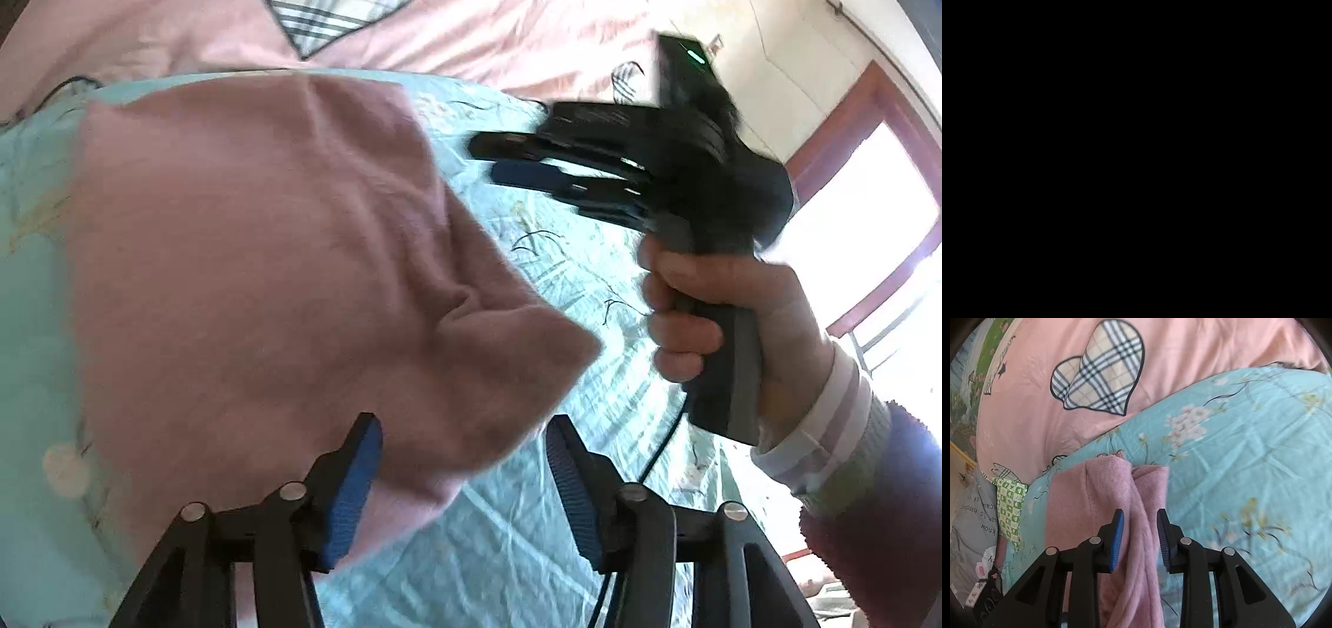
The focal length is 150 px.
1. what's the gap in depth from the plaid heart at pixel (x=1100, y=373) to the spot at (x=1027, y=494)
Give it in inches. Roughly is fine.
11
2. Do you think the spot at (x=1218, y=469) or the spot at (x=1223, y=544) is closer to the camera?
spot at (x=1223, y=544)
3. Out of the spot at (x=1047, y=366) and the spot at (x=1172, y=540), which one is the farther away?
spot at (x=1047, y=366)
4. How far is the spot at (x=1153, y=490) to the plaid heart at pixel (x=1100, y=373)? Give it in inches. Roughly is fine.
9
